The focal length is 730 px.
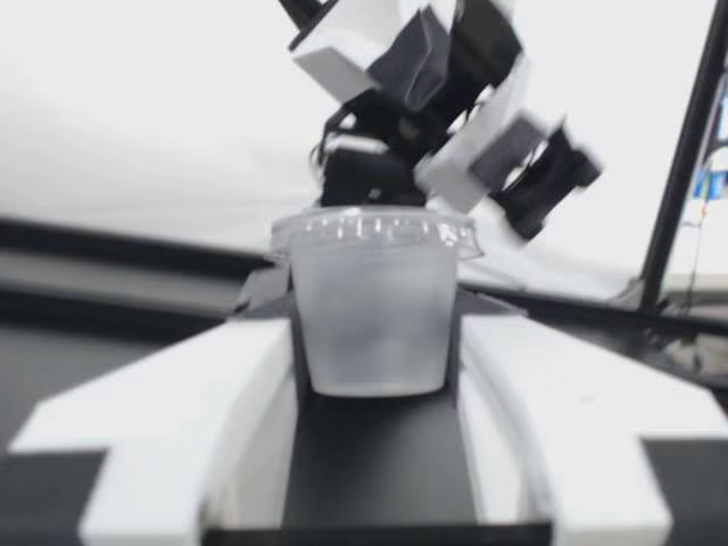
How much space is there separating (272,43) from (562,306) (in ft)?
1.368

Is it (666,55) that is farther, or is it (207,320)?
(666,55)

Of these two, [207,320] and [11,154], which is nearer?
[207,320]

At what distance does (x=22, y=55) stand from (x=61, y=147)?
0.098m

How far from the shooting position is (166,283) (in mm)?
656

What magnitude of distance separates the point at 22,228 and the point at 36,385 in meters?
0.299

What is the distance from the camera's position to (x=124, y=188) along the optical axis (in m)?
0.805

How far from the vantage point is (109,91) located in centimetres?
76.6

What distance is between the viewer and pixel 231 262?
0.709 meters

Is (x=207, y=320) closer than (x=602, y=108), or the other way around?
(x=207, y=320)

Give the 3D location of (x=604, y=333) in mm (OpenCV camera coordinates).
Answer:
(210, 63, 700)

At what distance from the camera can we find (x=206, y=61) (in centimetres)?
77.7

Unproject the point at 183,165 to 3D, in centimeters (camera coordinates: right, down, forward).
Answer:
(-22.6, -11.6, 81.0)

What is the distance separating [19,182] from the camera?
0.777m

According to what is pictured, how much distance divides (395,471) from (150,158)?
0.504 meters

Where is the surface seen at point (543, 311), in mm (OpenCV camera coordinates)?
(157, 42, 730)

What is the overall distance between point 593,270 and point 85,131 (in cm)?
58.1

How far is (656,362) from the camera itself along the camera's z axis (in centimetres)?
65.1

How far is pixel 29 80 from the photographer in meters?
0.744

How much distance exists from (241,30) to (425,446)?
508mm

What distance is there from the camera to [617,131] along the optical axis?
0.781 meters
